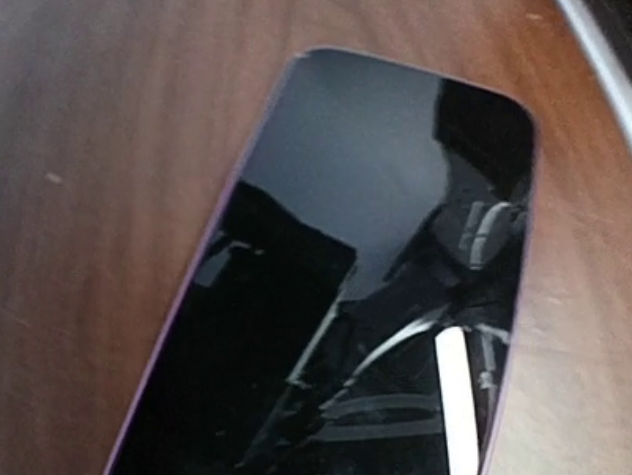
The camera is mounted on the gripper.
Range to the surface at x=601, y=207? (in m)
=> 0.131
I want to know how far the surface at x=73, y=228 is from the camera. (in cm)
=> 12.7
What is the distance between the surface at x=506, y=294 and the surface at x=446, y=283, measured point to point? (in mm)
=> 15
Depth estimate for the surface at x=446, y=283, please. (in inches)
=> 4.7
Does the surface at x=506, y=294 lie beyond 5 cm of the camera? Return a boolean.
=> True
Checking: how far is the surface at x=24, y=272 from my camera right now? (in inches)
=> 4.8
